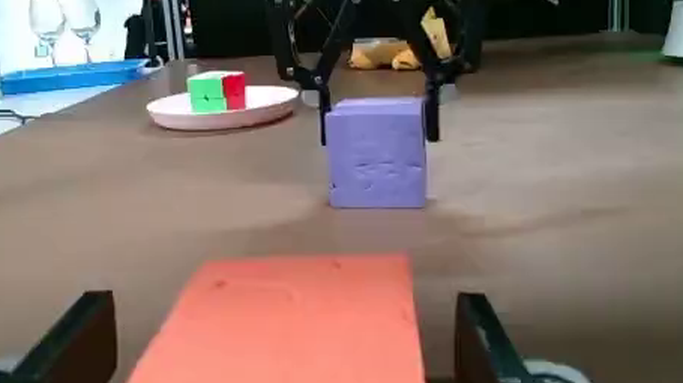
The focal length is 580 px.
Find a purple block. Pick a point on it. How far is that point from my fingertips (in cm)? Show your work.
Where the fingertips would meet: at (288, 301), depth ≈ 15.6 cm
Purple block: at (374, 134), depth ≈ 35.9 cm
Ahead = object depth - fingertip depth = 35.9 - 15.6 = 20.3 cm
Right of the fingertips ≈ 4.2 cm
Down from the fingertips ≈ -3.7 cm
Straight-line distance = √(ahead² + right² + down²) = √(20.3² + 4.2² + (-3.7)²) = 21.1 cm
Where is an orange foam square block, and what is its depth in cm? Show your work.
Position in the image: (281, 359)
Edges: (140, 360), (421, 360)
Apparent size = 421 - 140 = 281 px
True size ≈ 5.8 cm
Depth = focal length × true size / apparent size = 580 × 5.8 / 281 = 12.0 cm
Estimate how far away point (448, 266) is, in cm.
28.3
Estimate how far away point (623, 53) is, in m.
1.03
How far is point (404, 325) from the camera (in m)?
0.13
